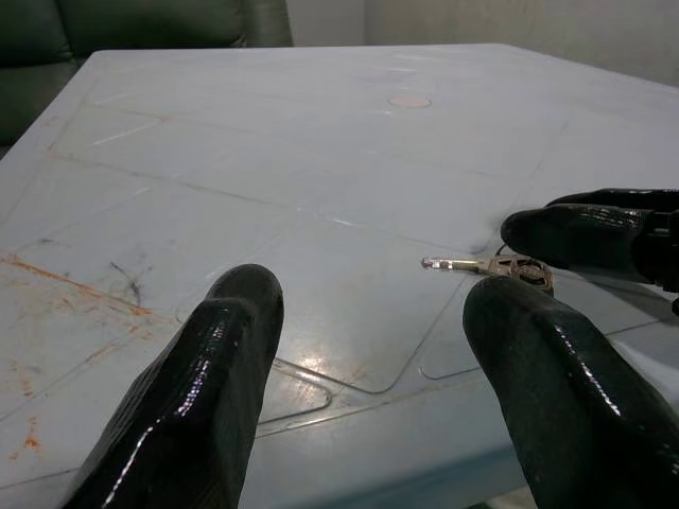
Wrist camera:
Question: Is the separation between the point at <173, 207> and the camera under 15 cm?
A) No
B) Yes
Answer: A

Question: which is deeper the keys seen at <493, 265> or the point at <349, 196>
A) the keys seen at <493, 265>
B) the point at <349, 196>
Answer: B

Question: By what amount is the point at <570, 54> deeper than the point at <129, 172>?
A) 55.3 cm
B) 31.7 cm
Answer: A

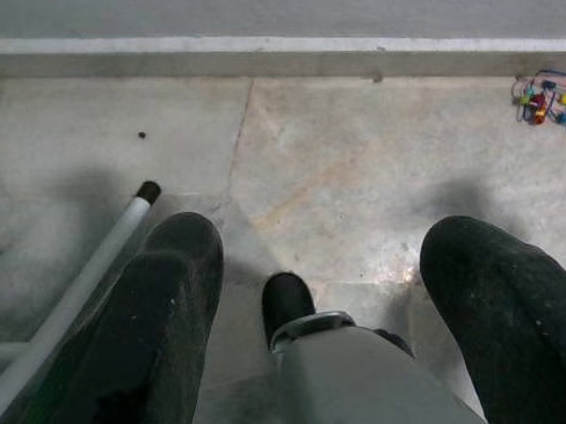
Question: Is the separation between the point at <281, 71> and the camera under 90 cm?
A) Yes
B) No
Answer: A

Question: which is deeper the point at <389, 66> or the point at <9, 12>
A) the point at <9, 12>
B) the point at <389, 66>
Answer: B

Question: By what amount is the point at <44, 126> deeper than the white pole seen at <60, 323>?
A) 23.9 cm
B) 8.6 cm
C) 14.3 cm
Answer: C

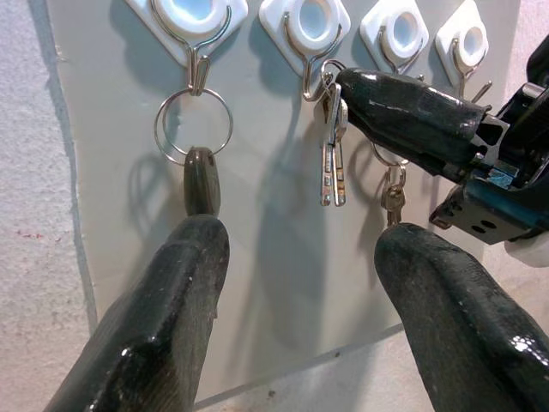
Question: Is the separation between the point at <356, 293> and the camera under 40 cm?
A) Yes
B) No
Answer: A

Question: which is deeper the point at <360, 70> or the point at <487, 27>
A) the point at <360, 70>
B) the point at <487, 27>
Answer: B

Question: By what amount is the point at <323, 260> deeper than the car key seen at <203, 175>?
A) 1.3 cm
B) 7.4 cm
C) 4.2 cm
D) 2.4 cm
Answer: B

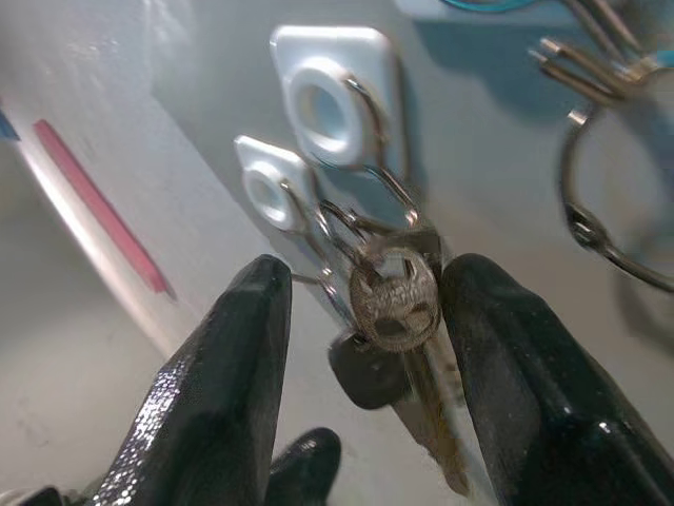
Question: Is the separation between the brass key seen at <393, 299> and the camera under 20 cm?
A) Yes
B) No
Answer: A

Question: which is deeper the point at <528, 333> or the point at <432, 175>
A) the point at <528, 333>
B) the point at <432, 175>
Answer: B

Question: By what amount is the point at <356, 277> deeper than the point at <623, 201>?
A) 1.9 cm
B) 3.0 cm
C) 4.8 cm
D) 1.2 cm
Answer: B

